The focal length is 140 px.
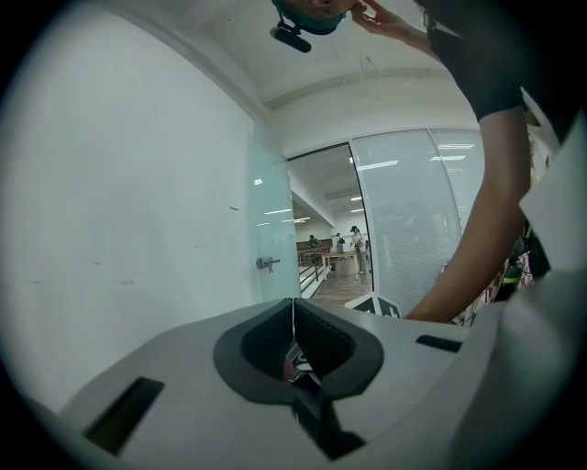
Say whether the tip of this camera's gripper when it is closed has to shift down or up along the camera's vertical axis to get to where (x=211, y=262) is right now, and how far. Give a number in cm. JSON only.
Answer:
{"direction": "down", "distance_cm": 11.4}

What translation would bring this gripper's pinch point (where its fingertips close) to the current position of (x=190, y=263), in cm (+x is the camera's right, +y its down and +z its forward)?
(-54.5, 10.5, 51.0)

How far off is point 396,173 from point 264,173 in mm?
1432

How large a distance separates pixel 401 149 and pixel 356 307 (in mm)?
1882

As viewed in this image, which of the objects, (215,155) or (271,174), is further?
(271,174)

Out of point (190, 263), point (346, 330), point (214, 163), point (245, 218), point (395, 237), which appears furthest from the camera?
point (395, 237)

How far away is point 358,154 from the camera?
1414 mm

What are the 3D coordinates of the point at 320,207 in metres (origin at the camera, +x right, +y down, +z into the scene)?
(0.469, -0.456, 2.320)

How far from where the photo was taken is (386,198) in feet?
4.300

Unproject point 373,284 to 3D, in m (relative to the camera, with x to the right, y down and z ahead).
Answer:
(0.898, 0.564, 1.369)

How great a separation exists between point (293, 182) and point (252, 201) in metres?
1.046

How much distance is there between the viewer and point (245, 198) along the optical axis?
104.6 cm

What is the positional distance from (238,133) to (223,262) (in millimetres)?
1065

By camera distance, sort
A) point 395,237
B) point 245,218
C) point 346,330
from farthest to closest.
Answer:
1. point 395,237
2. point 245,218
3. point 346,330

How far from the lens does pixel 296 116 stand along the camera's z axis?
1.650m

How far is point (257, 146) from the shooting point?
4.062ft

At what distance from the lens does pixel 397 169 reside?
124.7 cm

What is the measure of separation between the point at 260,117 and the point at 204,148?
136.9cm

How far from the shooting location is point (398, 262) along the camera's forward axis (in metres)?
1.261

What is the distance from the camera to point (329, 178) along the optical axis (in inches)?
80.29

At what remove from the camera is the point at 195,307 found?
23.48 inches

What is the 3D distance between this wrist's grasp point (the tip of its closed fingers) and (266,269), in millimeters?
845

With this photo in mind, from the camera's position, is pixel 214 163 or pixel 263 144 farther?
pixel 263 144

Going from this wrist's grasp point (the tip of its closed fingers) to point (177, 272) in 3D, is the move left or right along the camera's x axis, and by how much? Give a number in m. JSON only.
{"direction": "left", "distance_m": 0.575}

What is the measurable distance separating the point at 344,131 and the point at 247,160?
1.254 meters

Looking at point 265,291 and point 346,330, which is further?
point 265,291

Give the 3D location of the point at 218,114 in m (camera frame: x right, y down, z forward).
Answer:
(-0.578, -0.929, 0.800)
